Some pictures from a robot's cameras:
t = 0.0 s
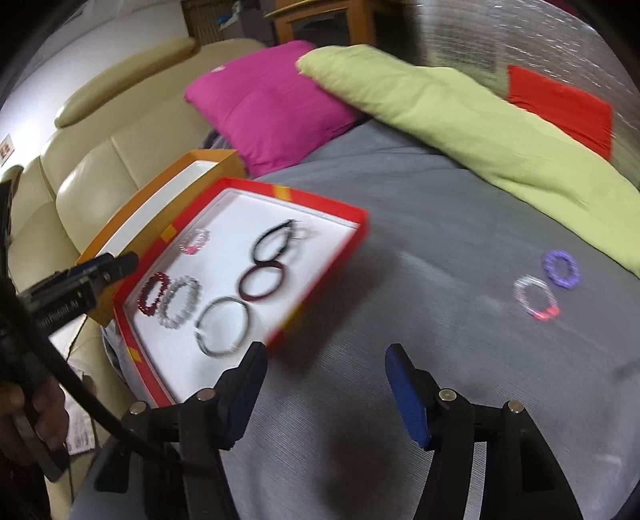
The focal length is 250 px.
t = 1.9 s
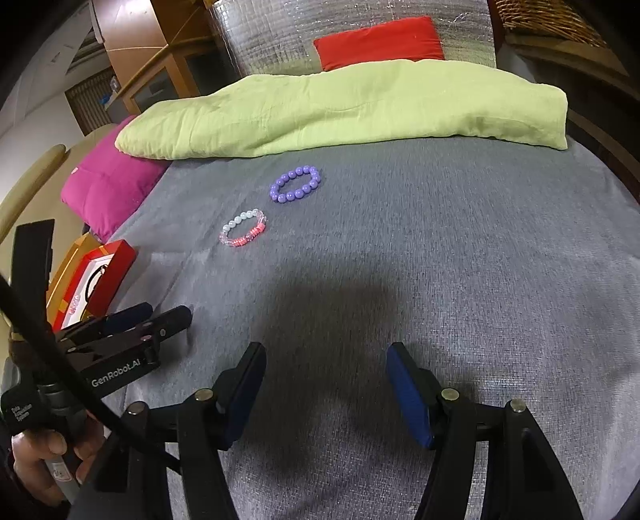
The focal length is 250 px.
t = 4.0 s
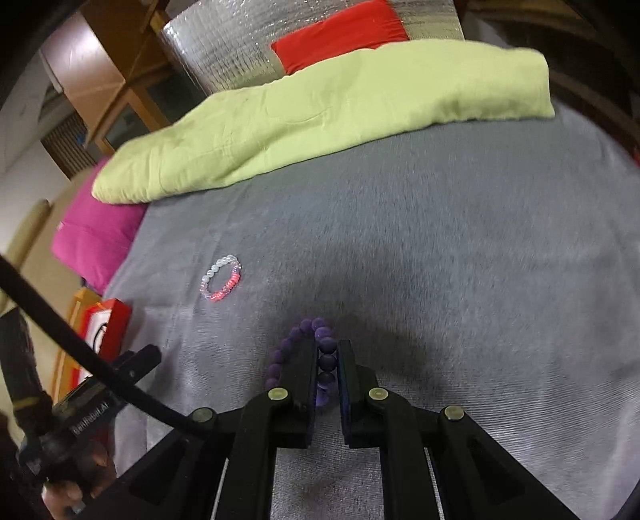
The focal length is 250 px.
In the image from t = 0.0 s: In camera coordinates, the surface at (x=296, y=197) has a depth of 284mm.
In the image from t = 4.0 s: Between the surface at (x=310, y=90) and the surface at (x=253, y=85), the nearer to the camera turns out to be the surface at (x=310, y=90).
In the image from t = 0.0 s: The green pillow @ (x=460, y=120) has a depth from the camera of 262mm.
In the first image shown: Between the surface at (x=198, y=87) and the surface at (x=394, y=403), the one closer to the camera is the surface at (x=394, y=403).
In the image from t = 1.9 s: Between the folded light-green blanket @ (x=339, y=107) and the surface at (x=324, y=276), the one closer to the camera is the surface at (x=324, y=276).
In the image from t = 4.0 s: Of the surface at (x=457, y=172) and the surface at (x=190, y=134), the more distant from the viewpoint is the surface at (x=190, y=134).
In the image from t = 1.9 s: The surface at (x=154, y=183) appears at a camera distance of 446mm.
